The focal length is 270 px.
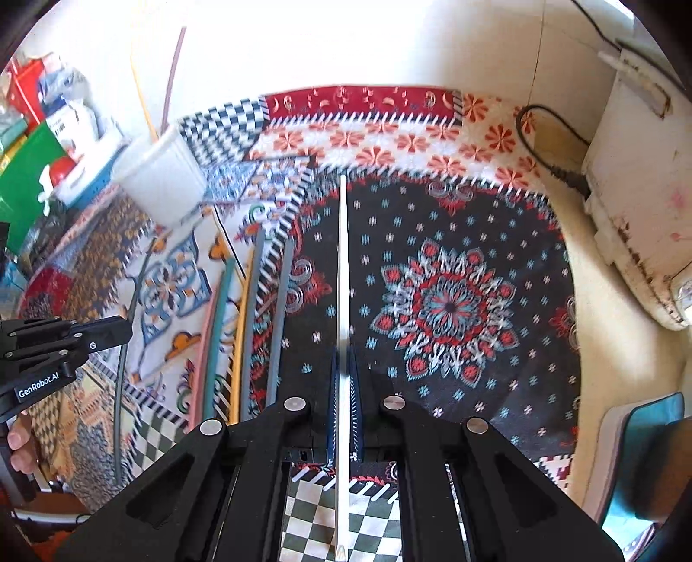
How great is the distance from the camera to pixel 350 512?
121mm

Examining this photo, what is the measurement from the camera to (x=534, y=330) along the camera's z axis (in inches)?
6.04

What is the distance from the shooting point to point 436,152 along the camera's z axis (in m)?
0.247

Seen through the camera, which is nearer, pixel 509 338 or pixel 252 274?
pixel 509 338

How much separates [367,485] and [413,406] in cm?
9.8

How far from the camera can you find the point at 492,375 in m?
0.147

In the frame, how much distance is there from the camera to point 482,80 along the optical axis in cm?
20.9

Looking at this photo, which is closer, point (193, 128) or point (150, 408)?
point (150, 408)

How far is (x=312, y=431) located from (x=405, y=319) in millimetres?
118

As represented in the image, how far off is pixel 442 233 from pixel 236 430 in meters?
0.195

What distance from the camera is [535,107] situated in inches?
7.45

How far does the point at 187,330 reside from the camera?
195 mm

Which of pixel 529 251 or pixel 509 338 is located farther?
pixel 529 251

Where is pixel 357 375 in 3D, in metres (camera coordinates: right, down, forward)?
(0.007, 0.034, 0.096)

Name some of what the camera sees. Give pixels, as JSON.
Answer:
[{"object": "white chopstick", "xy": [343, 268]}, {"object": "white appliance", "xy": [639, 215]}]

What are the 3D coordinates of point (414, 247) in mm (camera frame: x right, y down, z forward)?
(59, -29, 198)

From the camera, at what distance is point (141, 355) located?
19.0 cm

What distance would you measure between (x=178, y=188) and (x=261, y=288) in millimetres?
153
